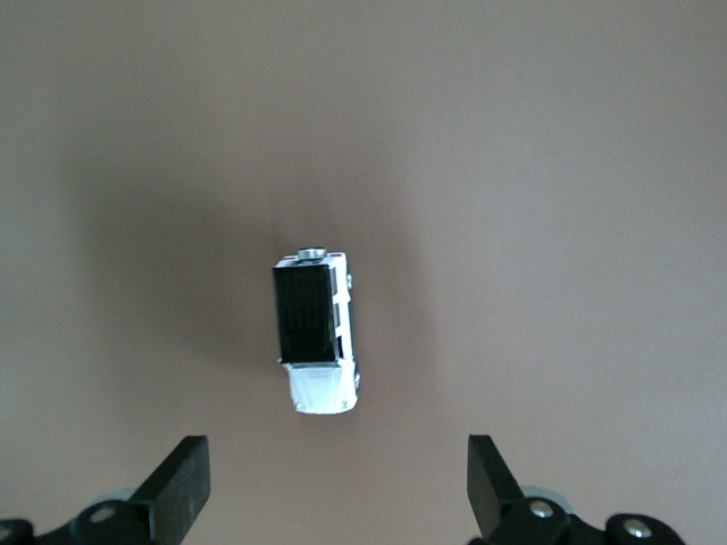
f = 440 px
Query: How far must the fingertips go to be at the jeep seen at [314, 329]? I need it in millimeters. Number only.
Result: 152
